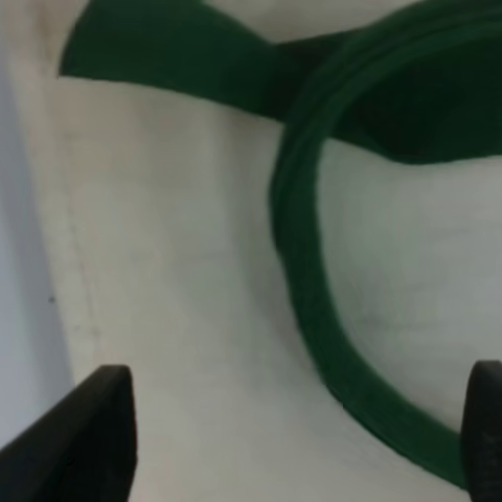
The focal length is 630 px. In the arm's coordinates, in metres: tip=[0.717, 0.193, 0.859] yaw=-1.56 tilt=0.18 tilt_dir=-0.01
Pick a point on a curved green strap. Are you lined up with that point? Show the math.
Curved green strap: pixel (301, 260)
Where the gripper would land: (289, 278)
Offset right in the image ≈ 0.004 m
Offset up in the image ≈ 0.006 m
Image right, in the arm's axes = (cos(yaw), sin(yaw)) = (cos(-1.56), sin(-1.56)) = (0.011, -1.000)
Image up, in the arm's axes = (-sin(yaw), cos(yaw)) = (1.000, 0.011)
Move = offset right × image right + offset up × image up = 0.004 × (0.011, -1.000) + 0.006 × (1.000, 0.011) = (0.006, -0.004) m
Goal = tip + move = (0.717, 0.193) + (0.006, -0.004) = (0.723, 0.189) m
Distance to move = √(0.006² + (-0.004)²) = 0.007 m
Lined up (within 0.02 m)? 0.007 < 0.02, so yes
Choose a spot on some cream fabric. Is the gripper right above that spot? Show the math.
Cream fabric: pixel (183, 260)
Where the gripper would land: (289, 278)
Offset right in the image ≈ -0.037 m
Offset up in the image ≈ 0.005 m
Image right, in the arm's axes = (cos(yaw), sin(yaw)) = (cos(-1.56), sin(-1.56)) = (0.011, -1.000)
Image up, in the arm's axes = (-sin(yaw), cos(yaw)) = (1.000, 0.011)
Move = offset right × image right + offset up × image up = -0.037 × (0.011, -1.000) + 0.005 × (1.000, 0.011) = (0.005, 0.037) m
Goal = tip + move = (0.717, 0.193) + (0.005, 0.037) = (0.722, 0.230) m
Distance to move = √(0.005² + 0.037²) = 0.037 m
Lined up (within 0.02 m)? 0.037 ≥ 0.02, so no
